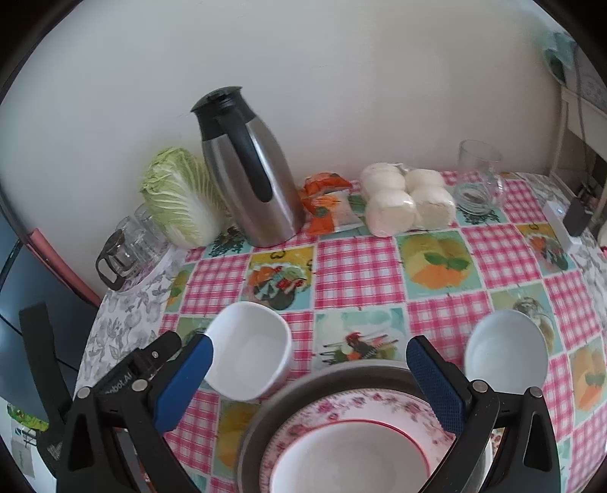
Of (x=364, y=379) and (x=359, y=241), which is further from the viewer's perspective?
(x=359, y=241)

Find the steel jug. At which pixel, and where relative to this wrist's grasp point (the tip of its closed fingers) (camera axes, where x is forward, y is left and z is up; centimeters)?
(247, 171), offset (13.0, 7.5, 15.3)

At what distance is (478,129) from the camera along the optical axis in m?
0.351

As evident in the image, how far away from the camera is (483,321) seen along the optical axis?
186 mm

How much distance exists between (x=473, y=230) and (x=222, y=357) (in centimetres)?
43.1

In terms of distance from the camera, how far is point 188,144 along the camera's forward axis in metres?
0.434

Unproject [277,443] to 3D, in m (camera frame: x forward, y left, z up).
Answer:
(0.169, 0.028, -0.163)

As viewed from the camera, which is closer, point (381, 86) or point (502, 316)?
point (502, 316)

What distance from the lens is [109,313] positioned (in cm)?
43.6

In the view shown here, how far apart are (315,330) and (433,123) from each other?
0.471m

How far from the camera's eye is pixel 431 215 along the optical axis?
0.312 m

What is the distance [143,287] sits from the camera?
0.454 metres

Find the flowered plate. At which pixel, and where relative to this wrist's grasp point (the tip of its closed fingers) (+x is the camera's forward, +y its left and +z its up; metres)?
(341,407), offset (0.059, -0.031, -0.095)

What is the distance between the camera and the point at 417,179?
0.321 m

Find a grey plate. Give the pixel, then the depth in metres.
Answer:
(266,413), 0.186 metres

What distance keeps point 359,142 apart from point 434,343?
0.408 metres

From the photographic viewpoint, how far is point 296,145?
450mm

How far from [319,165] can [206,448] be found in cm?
56.0

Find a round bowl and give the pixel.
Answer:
(507, 351)

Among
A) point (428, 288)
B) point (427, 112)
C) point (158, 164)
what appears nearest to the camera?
point (428, 288)

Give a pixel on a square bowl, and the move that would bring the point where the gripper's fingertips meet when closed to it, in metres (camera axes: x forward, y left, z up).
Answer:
[249, 360], offset (0.158, 0.079, -0.088)

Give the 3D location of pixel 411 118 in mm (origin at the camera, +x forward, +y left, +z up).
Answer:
(375, -215, 308)
